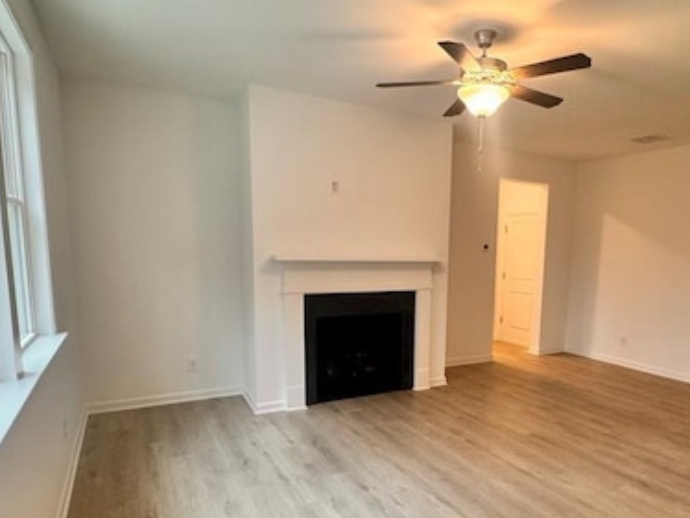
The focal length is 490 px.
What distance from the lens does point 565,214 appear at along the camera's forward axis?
20.3 feet

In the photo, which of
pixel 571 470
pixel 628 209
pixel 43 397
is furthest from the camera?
pixel 628 209

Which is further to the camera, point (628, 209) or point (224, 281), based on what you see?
point (628, 209)

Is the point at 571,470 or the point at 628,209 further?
the point at 628,209

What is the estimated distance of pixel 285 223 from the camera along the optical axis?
410 centimetres

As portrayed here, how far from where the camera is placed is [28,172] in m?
2.99

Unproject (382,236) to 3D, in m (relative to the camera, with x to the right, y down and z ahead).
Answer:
(0.37, -0.17, 4.46)

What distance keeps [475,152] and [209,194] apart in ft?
9.42

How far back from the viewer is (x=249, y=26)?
2.94 meters

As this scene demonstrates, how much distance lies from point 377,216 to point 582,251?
3.24 m

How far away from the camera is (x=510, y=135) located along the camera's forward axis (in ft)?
16.5

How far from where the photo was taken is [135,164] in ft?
14.0

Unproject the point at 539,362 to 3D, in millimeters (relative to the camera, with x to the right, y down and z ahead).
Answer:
(2398, 1267, 5630)

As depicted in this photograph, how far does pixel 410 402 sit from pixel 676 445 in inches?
82.6

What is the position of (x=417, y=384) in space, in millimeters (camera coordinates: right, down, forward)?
(725, 1222, 4582)

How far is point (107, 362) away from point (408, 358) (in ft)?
8.24

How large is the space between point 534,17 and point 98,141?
324cm

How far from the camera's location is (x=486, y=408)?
13.1 ft

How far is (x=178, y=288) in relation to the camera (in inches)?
172

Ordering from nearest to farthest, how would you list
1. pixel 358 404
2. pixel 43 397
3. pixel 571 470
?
pixel 43 397 → pixel 571 470 → pixel 358 404

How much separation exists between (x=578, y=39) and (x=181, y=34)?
87.5 inches

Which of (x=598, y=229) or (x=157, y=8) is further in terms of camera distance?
(x=598, y=229)

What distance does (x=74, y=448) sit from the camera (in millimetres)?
3240
